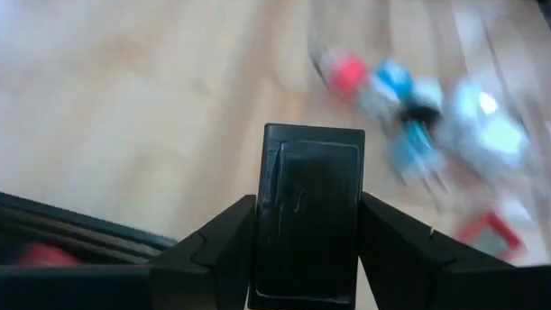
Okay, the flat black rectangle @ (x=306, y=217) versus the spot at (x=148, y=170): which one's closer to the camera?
the flat black rectangle @ (x=306, y=217)
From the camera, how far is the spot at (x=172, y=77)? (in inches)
10.9 inches
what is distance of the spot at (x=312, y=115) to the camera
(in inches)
10.8 inches
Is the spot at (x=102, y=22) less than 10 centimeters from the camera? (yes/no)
no
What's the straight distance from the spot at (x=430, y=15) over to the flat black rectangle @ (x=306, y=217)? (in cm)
41.6 centimeters
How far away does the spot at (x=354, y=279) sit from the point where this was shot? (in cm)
9.1 centimeters
